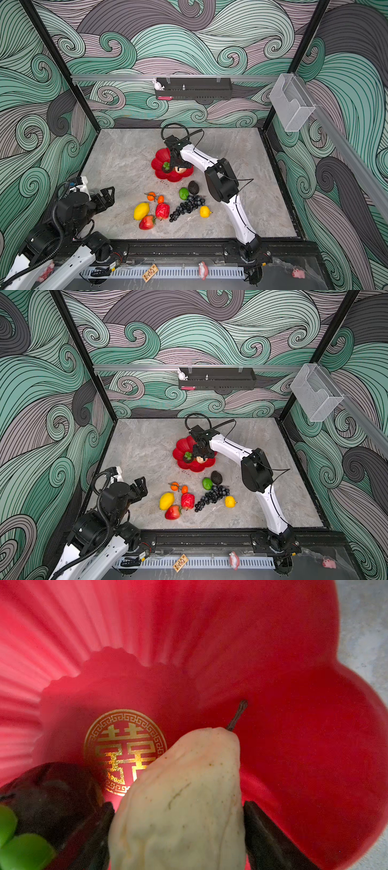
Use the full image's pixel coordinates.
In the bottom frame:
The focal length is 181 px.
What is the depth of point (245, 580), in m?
0.074
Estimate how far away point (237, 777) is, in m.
0.085
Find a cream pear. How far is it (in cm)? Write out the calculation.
Pixel: (191, 767)
Endpoints: (129, 788), (240, 787)
Size in the image = √((240 − 129)² + (788 − 787)²) = 111 px
Actual size ≈ 4.9 cm
Depth = focal length × actual size / size in the image = 181 × 4.9 / 111 = 8.0 cm
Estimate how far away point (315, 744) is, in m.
0.086
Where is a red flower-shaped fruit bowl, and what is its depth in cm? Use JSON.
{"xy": [303, 633], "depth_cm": 7.1}
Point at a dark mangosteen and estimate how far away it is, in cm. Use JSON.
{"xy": [49, 789], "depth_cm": 9.3}
